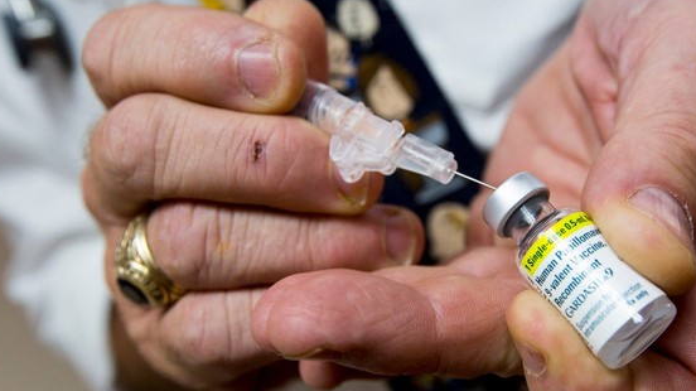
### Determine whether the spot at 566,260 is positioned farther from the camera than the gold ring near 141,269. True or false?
false

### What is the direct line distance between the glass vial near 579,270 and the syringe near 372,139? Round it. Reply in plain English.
The distance is about 6 centimeters.

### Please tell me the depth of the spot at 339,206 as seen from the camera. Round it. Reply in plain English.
That's 22 centimeters.

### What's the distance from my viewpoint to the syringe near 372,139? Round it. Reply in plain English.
The camera is 21 centimeters from the syringe near 372,139.

